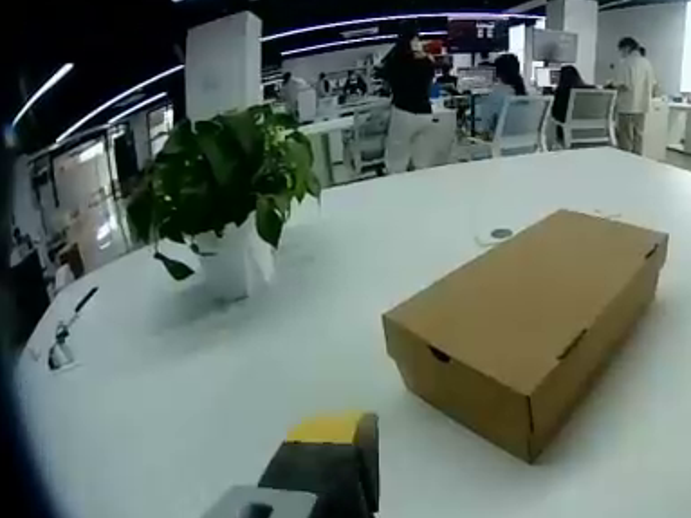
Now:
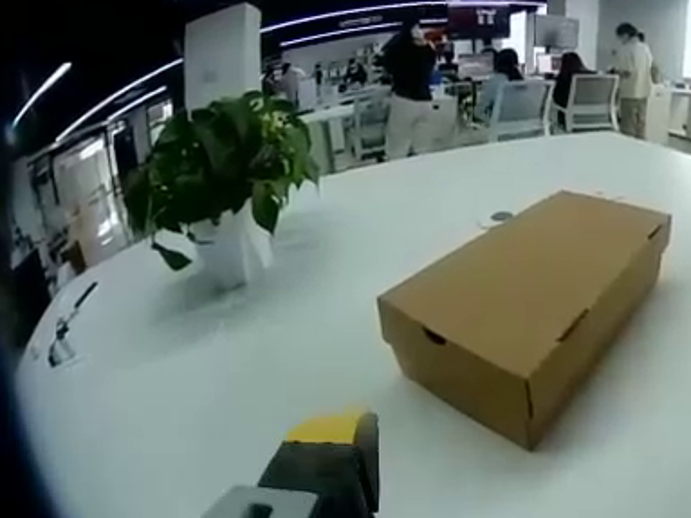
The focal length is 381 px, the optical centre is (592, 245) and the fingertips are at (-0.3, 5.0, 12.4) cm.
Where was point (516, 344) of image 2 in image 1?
[518, 362]
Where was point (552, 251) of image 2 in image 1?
[553, 271]
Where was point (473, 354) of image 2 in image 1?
[477, 372]
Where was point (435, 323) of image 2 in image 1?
[440, 341]
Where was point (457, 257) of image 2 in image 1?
[459, 275]
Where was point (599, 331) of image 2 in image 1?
[599, 348]
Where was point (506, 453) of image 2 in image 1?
[507, 465]
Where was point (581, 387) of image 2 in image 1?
[581, 402]
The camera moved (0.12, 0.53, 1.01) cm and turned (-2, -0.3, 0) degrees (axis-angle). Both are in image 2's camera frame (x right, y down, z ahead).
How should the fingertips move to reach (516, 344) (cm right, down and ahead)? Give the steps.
In image 1: (518, 362)
Lens distortion: small
Corrected for the turn = (518, 362) rotated by (2, 0.3, 0) degrees = (521, 347)
Parallax in x = 521 − 516 = 5 px, too small to triangulate
Depth by eye ≈ 24.4 cm
Right of the camera ≈ -5.1 cm
Down from the camera ≈ 6.6 cm
From the fingertips = (right, down, depth) − fingertips = (-5.1, 6.6, 24.4) − (-0.3, 5.0, 12.4) = (-4.8, 1.6, 12.0) cm
Between the fingers? no
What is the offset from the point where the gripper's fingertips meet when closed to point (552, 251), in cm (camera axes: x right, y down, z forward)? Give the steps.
In image 1: (553, 271)
Lens distortion: small
Corrected for the turn = (553, 271) rotated by (2, 0.3, 0) degrees = (555, 258)
Parallax in y = 258 − 251 = 7 px, too small to triangulate
Depth by eye ≈ 35.9 cm
Right of the camera = (x − centre x) × depth / focal length = (552 − 592) × 35.9 / 381 = -3.8 cm
Down from the camera = (y − centre y) × depth / focal length = (251 − 245) × 35.9 / 381 = 0.6 cm
From the fingertips = (right, down, depth) − fingertips = (-3.8, 0.6, 35.9) − (-0.3, 5.0, 12.4) = (-3.5, -4.4, 23.5) cm
Between the fingers? no
